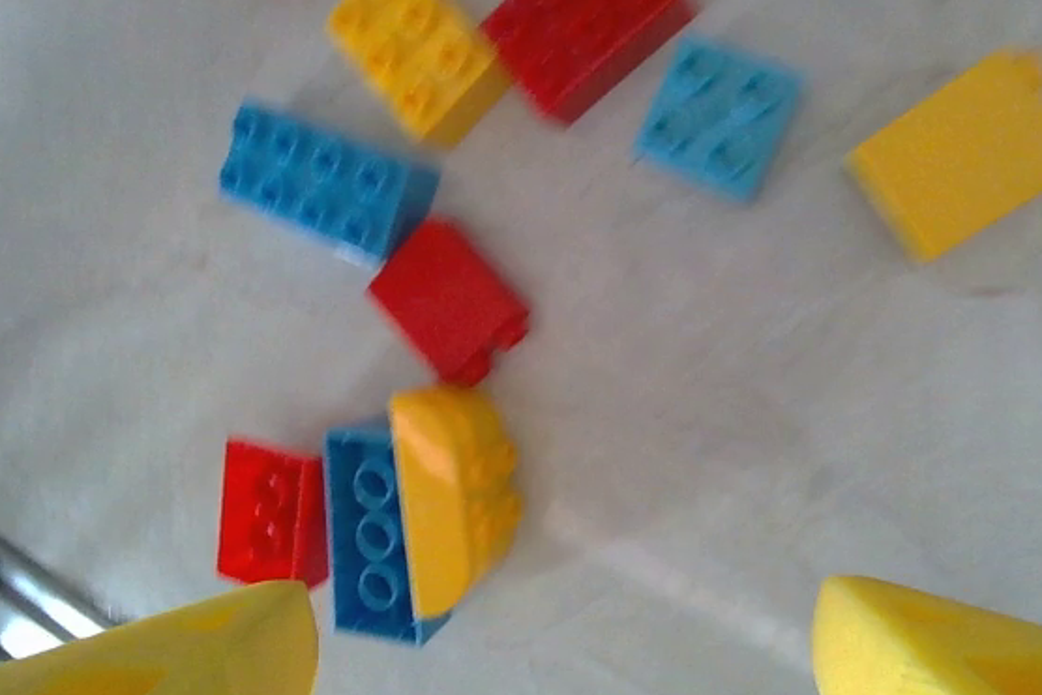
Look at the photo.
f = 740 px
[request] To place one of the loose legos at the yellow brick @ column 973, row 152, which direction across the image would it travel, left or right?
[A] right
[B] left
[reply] A
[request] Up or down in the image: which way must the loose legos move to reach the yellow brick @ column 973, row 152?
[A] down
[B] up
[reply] B
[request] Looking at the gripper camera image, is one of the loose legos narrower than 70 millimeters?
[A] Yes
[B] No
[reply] A
